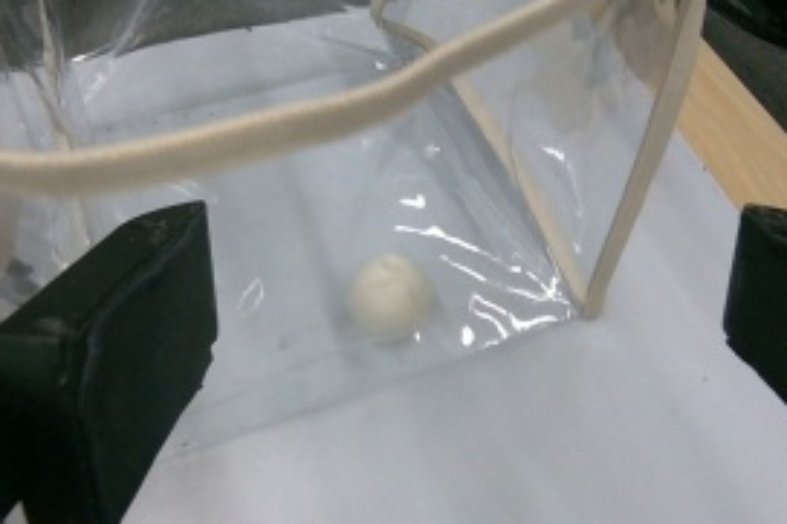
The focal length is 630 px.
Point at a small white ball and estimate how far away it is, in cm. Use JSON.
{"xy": [392, 293], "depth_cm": 33.0}
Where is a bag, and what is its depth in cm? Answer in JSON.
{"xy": [403, 96], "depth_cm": 13.3}
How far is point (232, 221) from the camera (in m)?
0.35
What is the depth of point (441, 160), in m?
0.38
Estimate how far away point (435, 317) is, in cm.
32.7
